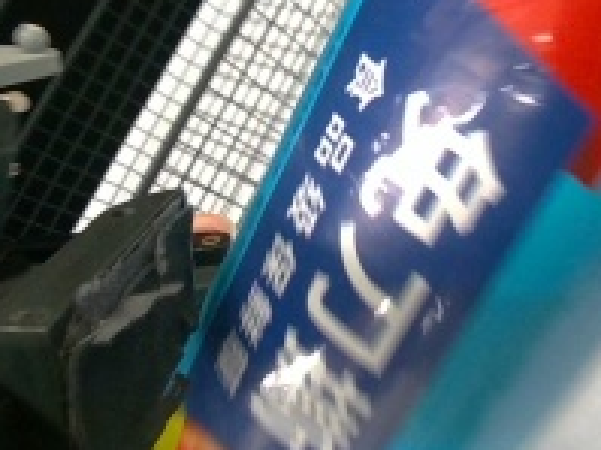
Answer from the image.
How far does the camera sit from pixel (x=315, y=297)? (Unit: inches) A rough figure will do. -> 4
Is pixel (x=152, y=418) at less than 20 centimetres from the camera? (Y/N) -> Y
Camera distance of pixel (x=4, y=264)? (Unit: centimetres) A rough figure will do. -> 16
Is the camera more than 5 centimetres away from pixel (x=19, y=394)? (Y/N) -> Y
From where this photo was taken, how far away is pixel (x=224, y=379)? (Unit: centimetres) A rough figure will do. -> 12
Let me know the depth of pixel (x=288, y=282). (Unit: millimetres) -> 104
